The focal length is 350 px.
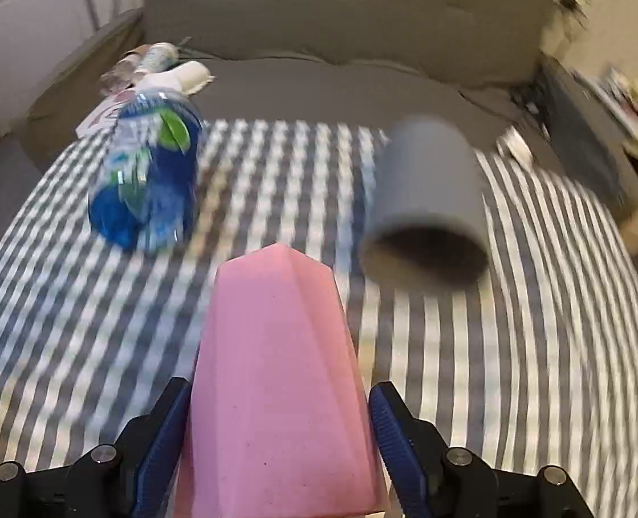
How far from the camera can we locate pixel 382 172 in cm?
20.2

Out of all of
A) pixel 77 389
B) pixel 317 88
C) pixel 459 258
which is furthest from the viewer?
pixel 317 88

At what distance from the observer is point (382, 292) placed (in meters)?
0.21

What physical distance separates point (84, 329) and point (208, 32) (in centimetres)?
97.6

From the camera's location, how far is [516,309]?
0.678ft

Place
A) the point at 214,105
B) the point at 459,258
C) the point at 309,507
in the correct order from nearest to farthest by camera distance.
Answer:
the point at 309,507 < the point at 459,258 < the point at 214,105

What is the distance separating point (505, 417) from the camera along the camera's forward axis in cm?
15.8

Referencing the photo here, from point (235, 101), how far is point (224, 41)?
31.9 cm

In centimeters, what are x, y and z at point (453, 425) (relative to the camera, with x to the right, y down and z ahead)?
(7.3, 8.5, 16.1)

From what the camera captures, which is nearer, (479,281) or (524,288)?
(479,281)

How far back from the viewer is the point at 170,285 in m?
0.20

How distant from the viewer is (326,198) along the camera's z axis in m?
0.25

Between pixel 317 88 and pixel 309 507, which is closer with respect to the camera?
pixel 309 507

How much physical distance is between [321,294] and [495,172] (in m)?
0.24

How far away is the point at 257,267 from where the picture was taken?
0.13 m

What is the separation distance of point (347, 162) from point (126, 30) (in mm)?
972

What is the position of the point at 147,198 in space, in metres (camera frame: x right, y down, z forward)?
(-0.095, -0.036, 0.179)

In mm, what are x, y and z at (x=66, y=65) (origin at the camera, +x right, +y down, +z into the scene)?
(-601, -512, 610)

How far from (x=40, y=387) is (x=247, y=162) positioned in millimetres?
223

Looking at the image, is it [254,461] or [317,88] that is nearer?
[254,461]

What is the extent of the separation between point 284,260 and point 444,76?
3.218 ft

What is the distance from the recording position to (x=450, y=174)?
0.17 metres

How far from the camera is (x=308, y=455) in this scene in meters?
0.08
